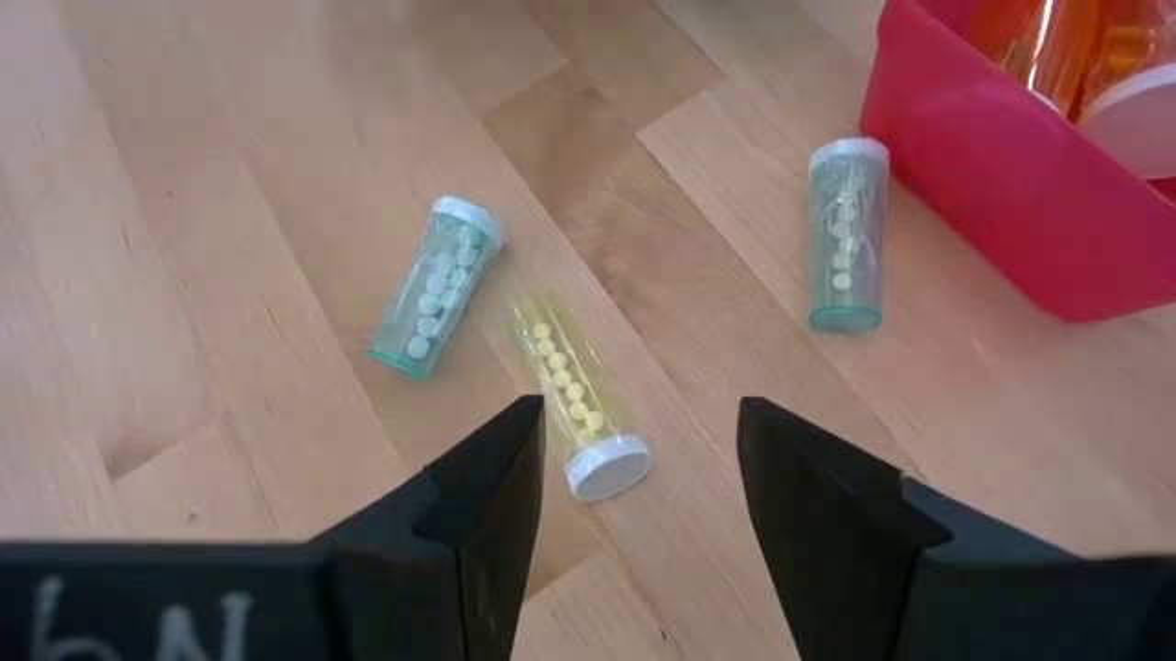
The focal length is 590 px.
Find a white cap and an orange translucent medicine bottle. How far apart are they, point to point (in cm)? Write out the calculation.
White cap: at (610, 465), depth: about 18.4 cm
Orange translucent medicine bottle: at (1035, 35), depth: about 19.7 cm
Offset in the image plane: about 20.3 cm
Depth offset = 19.7 - 18.4 = 1.3 cm
Straight-line distance = sqrt(offset in the image plane^2 + depth offset^2) = sqrt(20.3^2 + 1.3^2) = 20.3 cm
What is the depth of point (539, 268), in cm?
22.5
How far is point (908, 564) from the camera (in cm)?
5.8
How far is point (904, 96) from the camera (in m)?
0.194
